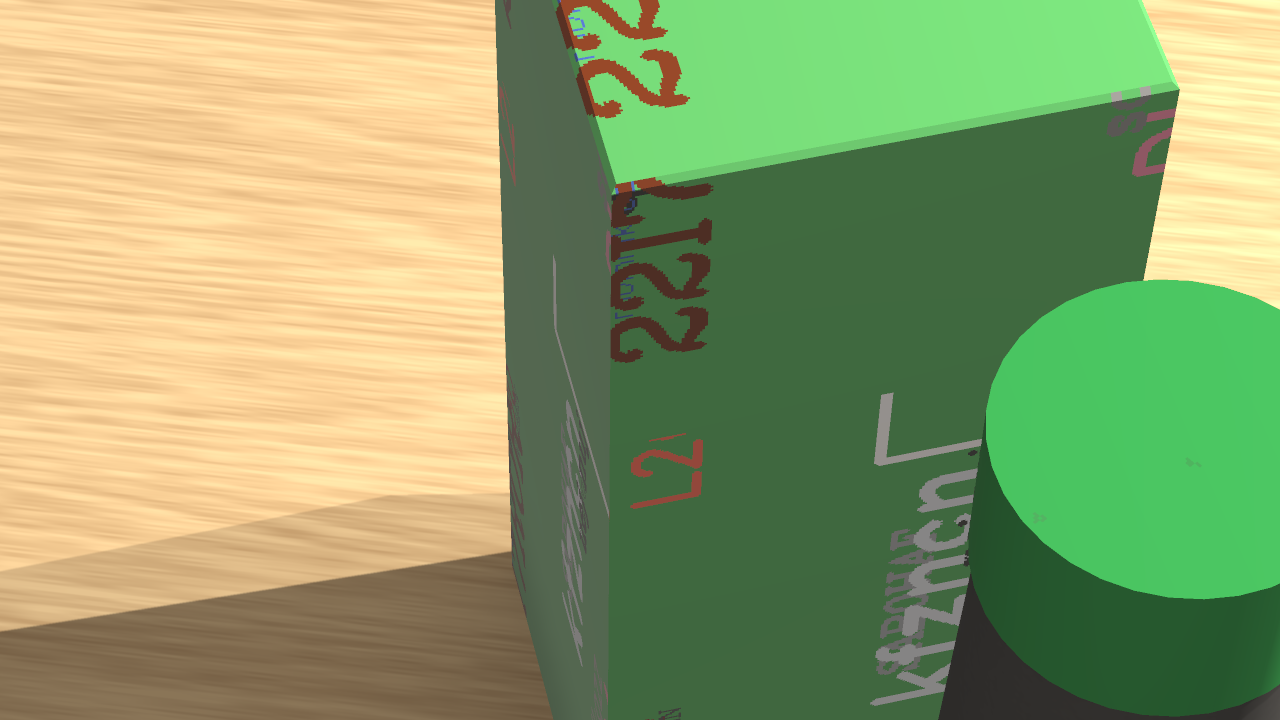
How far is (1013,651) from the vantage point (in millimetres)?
306

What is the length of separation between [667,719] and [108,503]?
0.134 metres

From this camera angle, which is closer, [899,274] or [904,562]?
[899,274]

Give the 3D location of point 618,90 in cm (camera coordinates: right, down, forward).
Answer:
(-0.3, -3.3, 46.7)

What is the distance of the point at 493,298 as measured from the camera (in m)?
0.679

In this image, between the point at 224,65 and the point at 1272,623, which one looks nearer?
the point at 1272,623

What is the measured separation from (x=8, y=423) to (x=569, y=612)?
0.433ft

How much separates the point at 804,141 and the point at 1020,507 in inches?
6.92

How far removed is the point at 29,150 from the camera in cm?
69.8

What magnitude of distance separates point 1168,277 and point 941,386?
0.603 feet

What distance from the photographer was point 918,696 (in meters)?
0.574

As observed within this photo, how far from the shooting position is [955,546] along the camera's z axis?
0.542 m

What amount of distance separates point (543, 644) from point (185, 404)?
86 mm

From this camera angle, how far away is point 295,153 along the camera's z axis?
69.8cm

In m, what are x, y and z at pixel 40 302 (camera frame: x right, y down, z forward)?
(-0.106, -0.010, 0.678)

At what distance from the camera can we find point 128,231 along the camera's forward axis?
2.255 ft

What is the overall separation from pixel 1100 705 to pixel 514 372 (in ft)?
0.964

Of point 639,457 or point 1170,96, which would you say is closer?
point 1170,96

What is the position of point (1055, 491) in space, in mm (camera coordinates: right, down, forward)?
(32, 10, 292)

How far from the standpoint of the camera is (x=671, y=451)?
506 millimetres

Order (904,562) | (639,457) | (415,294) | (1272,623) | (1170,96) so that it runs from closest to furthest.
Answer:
(1272,623)
(1170,96)
(639,457)
(904,562)
(415,294)

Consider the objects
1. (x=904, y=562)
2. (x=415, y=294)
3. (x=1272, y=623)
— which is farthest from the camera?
(x=415, y=294)

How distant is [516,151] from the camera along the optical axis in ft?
1.765
